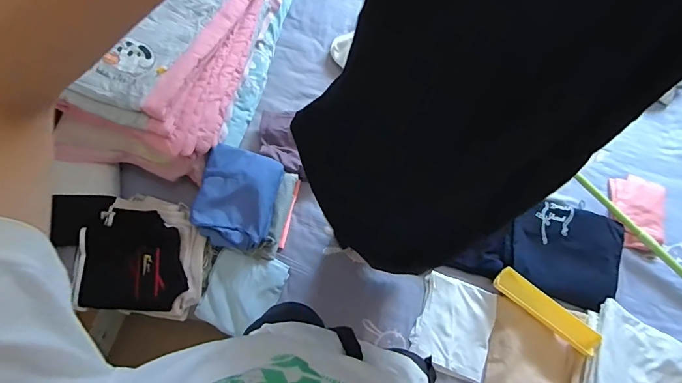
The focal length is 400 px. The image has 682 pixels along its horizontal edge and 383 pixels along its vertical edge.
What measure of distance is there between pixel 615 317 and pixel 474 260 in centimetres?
33.6

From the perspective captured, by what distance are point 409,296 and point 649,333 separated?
1.833 ft

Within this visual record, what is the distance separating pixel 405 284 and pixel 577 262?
0.44 m

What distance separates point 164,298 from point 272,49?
75.2 centimetres

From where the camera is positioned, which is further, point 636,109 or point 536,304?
point 536,304

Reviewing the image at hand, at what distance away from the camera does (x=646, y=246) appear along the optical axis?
101.7 centimetres

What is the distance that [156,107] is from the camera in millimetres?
818

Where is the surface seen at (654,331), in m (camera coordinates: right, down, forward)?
(0.735, 0.330, 0.936)

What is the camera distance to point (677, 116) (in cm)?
114.9

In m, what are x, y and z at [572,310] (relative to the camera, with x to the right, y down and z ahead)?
(0.571, 0.293, 0.982)

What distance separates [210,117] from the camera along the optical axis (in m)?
0.92

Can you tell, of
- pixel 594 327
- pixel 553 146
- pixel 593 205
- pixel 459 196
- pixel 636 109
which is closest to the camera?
pixel 636 109

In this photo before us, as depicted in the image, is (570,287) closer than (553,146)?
No

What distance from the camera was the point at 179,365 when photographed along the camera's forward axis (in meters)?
0.31

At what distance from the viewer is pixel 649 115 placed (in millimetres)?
1139

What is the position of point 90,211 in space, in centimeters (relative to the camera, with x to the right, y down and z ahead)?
(-57.9, 4.6, 92.3)

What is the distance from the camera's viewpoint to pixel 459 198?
1.308 feet

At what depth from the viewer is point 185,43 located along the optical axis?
887mm

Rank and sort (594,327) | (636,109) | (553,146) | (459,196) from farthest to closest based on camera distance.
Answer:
1. (594,327)
2. (459,196)
3. (553,146)
4. (636,109)

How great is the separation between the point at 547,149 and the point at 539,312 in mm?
774

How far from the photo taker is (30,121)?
0.22 meters

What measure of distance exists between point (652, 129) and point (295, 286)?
1083 mm
